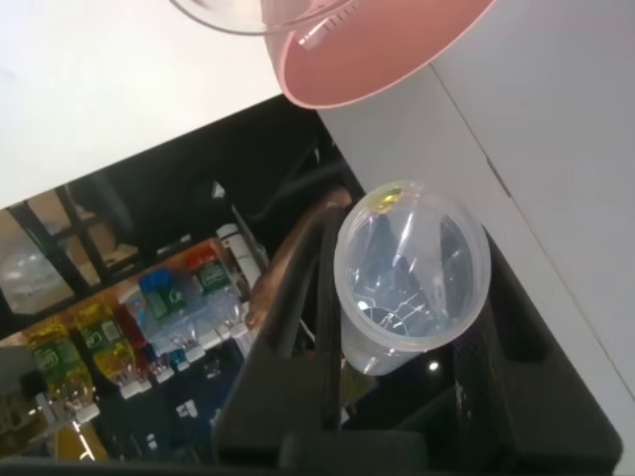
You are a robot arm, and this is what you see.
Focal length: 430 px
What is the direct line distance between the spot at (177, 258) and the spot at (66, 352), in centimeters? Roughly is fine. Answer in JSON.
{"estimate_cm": 26}
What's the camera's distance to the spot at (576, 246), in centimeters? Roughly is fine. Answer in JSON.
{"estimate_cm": 36}
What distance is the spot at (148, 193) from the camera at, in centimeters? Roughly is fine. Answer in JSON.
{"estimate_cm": 83}
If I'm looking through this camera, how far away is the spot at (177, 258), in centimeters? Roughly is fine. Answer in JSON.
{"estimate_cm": 87}
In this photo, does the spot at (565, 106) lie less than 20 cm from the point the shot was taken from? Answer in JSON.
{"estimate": false}
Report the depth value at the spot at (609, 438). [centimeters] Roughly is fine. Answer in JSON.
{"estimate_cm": 6}
